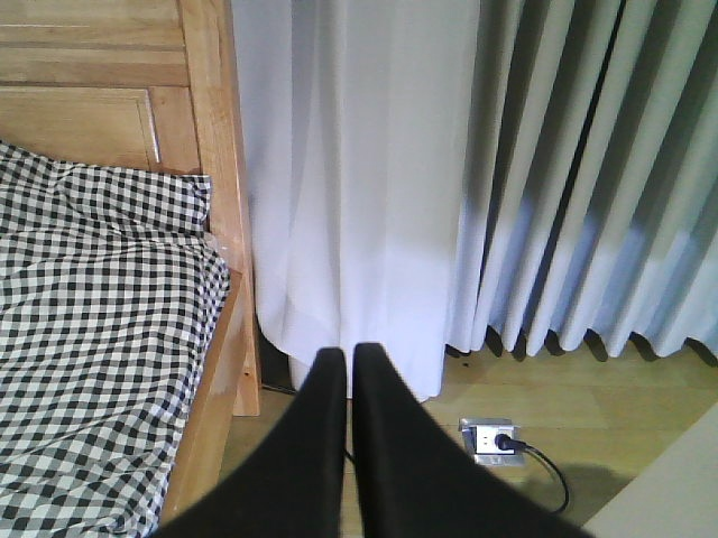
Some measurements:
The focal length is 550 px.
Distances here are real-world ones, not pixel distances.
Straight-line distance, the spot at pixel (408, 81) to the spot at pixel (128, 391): 66.4cm.
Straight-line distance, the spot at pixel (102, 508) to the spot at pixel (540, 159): 104.0cm.
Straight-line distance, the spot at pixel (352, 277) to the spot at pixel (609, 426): 72.5cm.
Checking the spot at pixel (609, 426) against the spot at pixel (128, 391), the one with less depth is the spot at pixel (128, 391).
